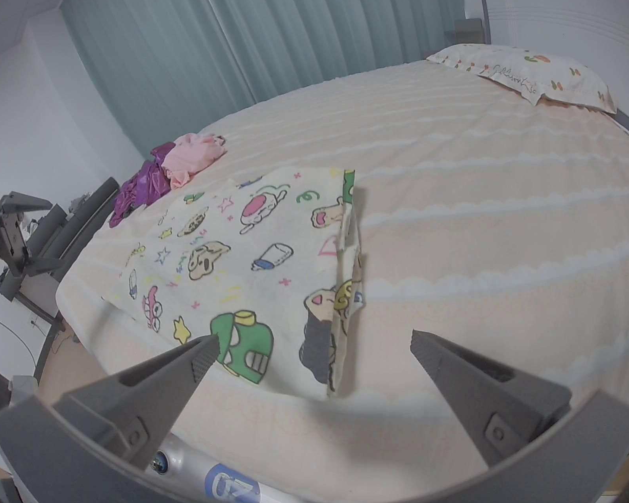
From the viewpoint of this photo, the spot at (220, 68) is 110.6 cm away.
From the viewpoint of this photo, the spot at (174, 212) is 27.0 cm away.
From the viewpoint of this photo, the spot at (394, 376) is 10.7 cm away.
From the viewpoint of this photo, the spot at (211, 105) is 134.7 cm away.
